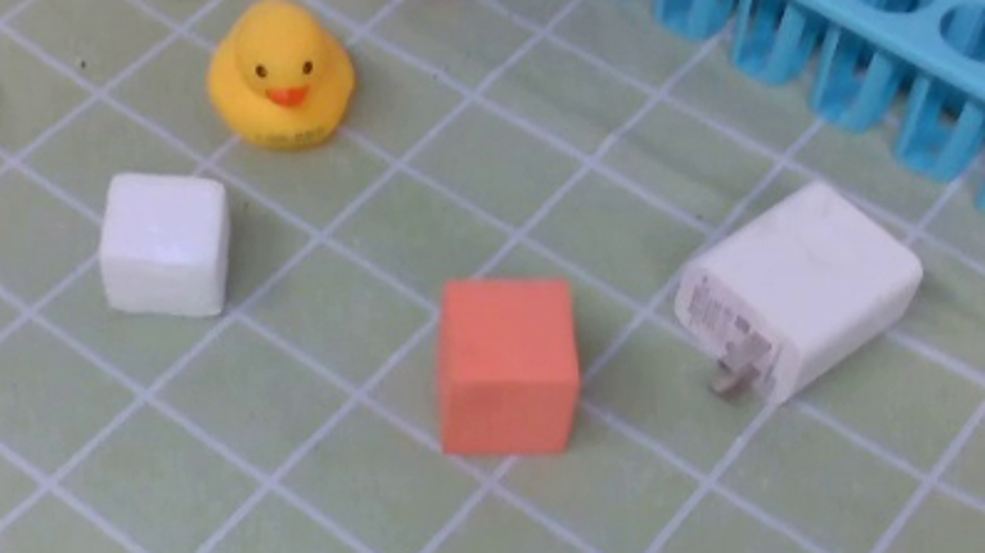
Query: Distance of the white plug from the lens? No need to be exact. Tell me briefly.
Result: Its depth is about 448 millimeters.
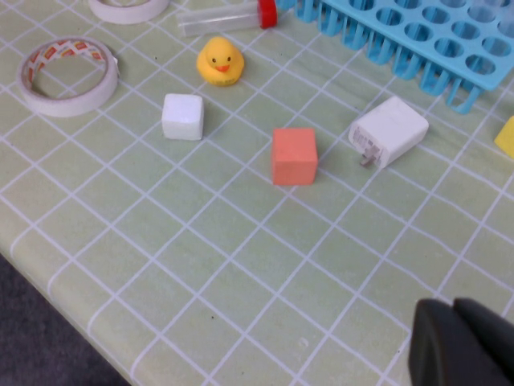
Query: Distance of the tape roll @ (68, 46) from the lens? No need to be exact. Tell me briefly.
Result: Its depth is about 523 millimeters.
